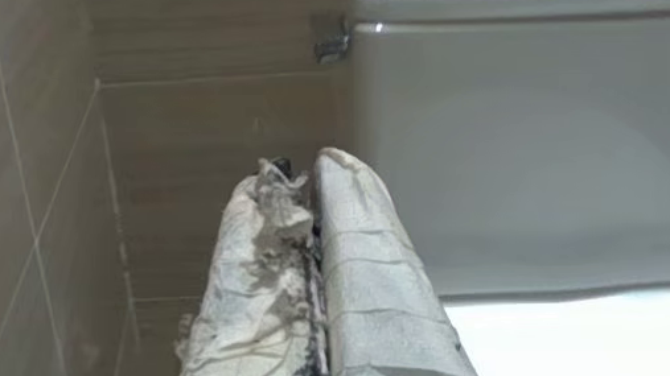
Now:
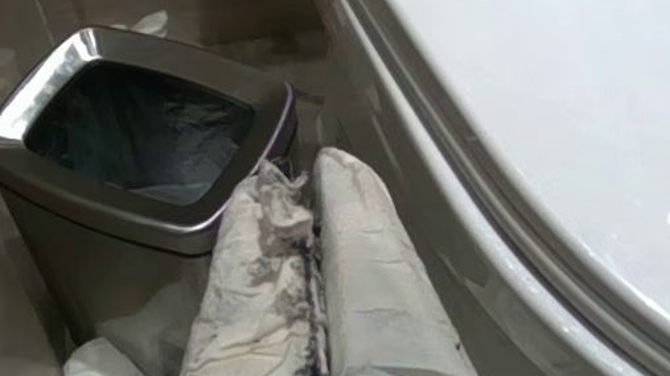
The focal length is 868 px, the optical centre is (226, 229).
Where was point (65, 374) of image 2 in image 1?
out of view
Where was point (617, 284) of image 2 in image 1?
out of view
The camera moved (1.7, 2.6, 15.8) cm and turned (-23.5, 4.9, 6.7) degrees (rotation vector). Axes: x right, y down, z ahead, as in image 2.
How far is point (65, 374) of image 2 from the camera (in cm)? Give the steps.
Match in image 1: out of view, so can't triangulate
Depth by eye ≈ 94.5 cm
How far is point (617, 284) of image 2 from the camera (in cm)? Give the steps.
Match in image 1: out of view, so can't triangulate
Depth by eye ≈ 40.1 cm
